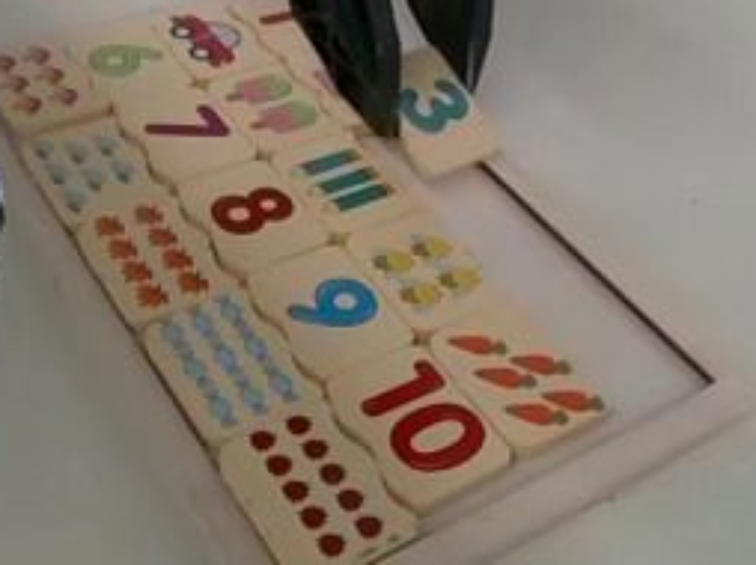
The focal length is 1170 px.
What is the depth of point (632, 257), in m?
0.296
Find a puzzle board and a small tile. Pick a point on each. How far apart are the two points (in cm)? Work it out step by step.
Puzzle board: at (373, 367), depth ≈ 25.8 cm
Small tile: at (302, 480), depth ≈ 23.4 cm
Gap across the image ≈ 2.4 cm
Depth gap = 25.8 − 23.4 = 2.4 cm
Distance = √(gap across the image² + depth gap²) = √(2.4² + 2.4²) = 3.4 cm
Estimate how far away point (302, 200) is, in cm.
29.9
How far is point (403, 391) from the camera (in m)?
0.253
